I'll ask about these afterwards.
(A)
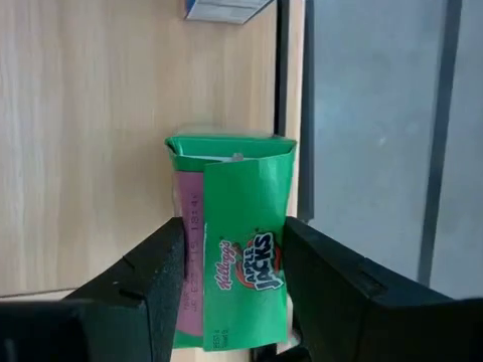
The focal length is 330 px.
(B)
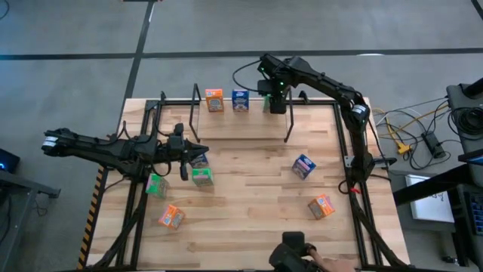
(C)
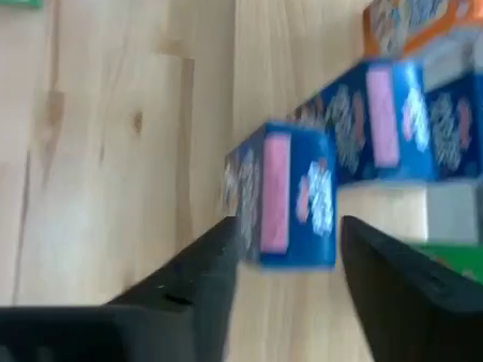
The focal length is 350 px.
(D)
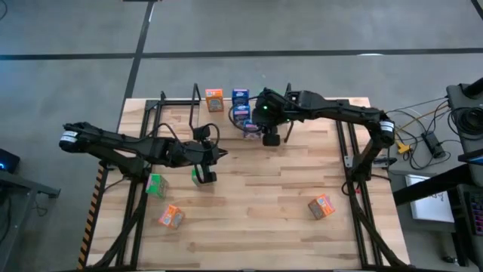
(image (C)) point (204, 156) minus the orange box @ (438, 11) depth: 8.0 centimeters
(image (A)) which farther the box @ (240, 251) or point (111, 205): point (111, 205)
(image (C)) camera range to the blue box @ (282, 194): 16.8 centimeters
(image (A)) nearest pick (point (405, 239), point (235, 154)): point (235, 154)
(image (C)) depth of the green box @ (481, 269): 20.5 centimeters
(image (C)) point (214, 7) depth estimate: 34.9 centimeters
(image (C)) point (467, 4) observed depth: 22.8 centimeters
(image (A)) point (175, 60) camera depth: 20.5 centimeters
